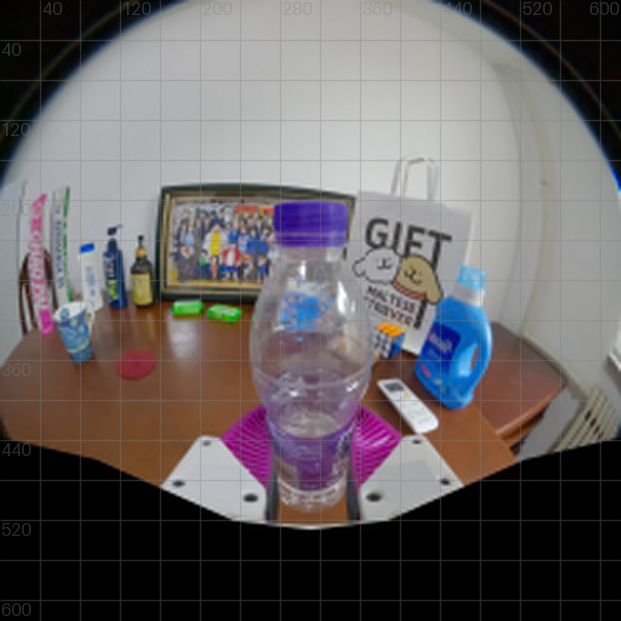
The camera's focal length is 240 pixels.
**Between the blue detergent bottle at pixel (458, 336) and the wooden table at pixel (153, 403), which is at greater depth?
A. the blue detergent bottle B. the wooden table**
A. the blue detergent bottle

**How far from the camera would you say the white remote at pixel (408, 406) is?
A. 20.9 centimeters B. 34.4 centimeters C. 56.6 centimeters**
B. 34.4 centimeters

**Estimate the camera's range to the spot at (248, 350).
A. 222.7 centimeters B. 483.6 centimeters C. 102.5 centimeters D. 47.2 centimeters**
D. 47.2 centimeters

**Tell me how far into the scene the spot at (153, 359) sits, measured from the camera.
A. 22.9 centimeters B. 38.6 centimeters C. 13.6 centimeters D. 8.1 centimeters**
B. 38.6 centimeters

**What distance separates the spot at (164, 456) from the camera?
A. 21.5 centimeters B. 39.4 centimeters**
A. 21.5 centimeters

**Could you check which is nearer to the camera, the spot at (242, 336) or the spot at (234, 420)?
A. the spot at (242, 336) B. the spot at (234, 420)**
B. the spot at (234, 420)

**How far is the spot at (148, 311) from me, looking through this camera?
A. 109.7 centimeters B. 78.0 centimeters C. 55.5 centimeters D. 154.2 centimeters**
C. 55.5 centimeters

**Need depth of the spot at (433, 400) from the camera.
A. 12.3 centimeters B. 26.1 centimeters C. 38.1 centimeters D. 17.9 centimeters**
C. 38.1 centimeters

